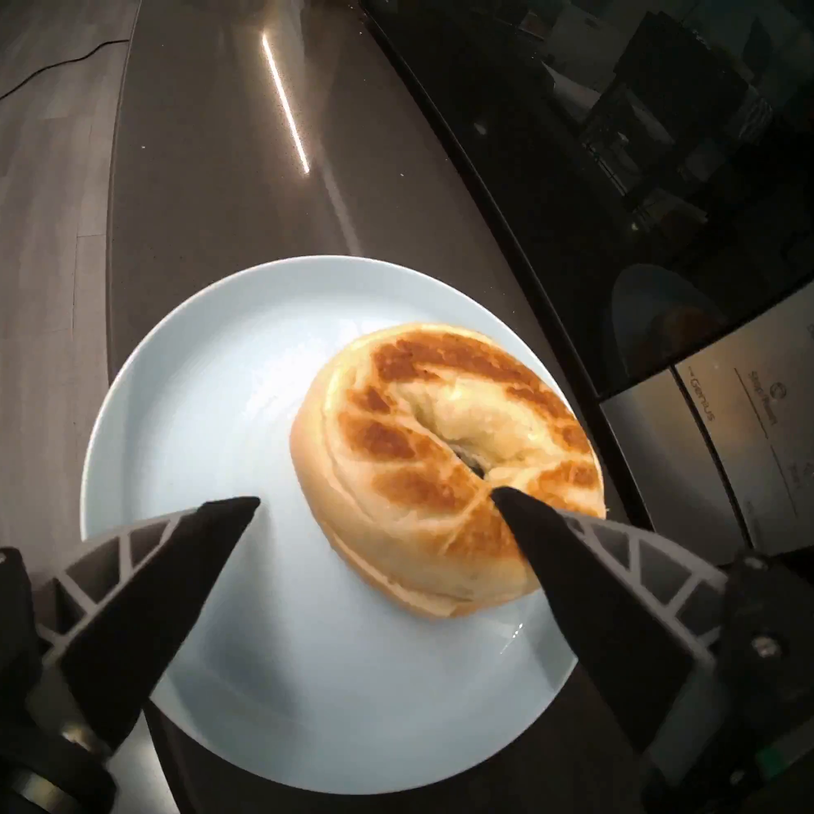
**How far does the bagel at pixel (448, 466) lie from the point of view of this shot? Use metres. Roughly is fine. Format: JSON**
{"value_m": 0.12}

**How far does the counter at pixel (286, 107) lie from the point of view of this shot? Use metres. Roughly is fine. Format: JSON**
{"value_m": 0.23}

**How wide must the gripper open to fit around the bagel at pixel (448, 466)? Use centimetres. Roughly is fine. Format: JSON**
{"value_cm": 7}

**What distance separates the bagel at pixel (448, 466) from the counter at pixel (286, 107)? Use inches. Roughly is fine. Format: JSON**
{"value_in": 10}

